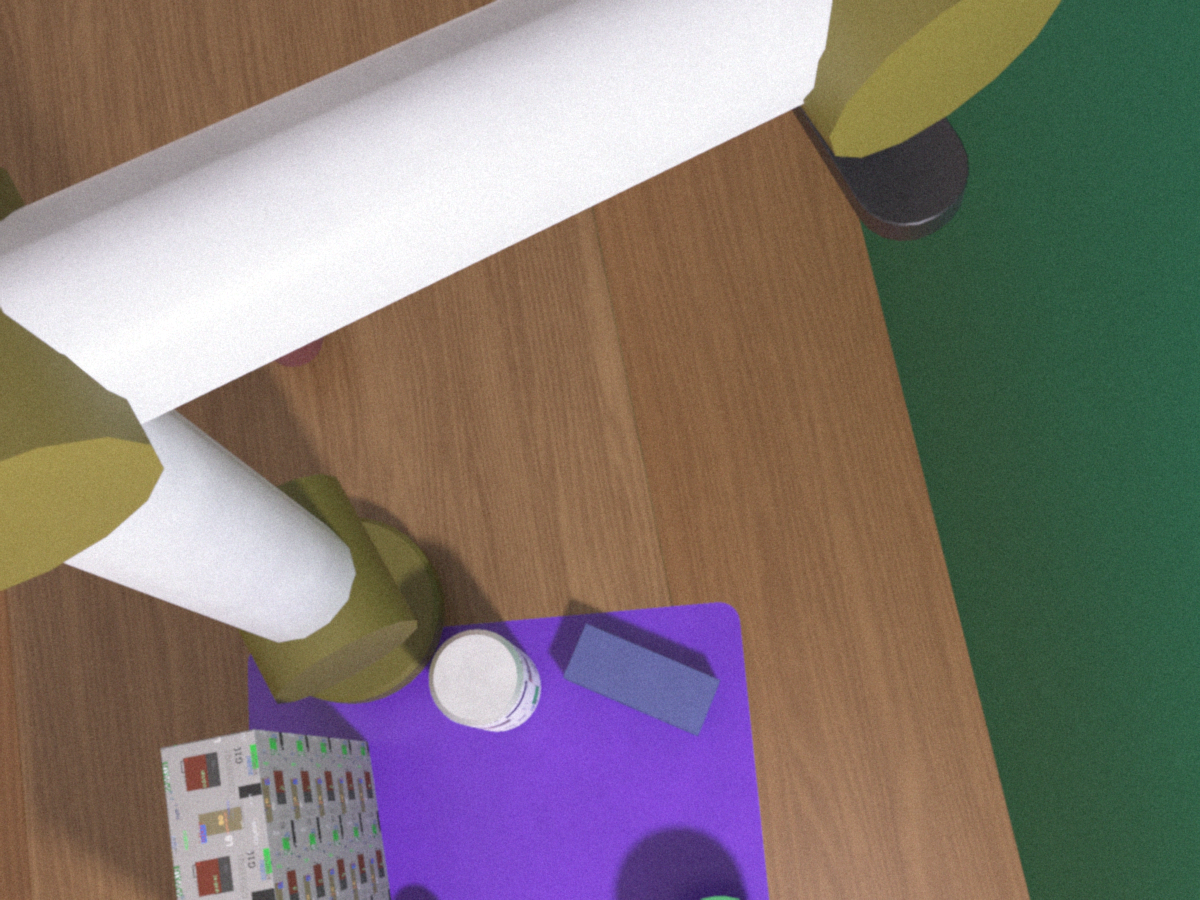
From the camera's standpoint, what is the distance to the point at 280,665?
89.4 cm

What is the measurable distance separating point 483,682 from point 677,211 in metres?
1.080

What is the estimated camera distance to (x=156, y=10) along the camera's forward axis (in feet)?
4.023

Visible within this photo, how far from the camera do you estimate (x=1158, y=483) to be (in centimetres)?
99.5

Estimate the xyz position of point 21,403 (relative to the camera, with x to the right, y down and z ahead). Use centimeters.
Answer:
(-17.7, -1.4, 42.3)

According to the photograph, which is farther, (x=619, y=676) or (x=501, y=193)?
(x=619, y=676)

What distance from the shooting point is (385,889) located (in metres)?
1.025

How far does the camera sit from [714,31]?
0.501m

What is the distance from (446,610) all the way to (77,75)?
22.96 inches

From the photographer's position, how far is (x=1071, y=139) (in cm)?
103.2

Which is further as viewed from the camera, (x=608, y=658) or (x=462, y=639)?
(x=608, y=658)

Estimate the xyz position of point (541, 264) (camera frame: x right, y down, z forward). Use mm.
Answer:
(-49, -154, 1148)

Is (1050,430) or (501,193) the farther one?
(1050,430)

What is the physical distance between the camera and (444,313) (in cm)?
114.3

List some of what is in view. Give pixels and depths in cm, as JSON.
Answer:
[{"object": "block", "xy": [641, 679], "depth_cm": 102.8}]

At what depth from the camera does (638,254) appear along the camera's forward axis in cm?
188.4

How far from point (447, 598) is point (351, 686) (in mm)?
102

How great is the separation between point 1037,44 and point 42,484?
2.854 feet
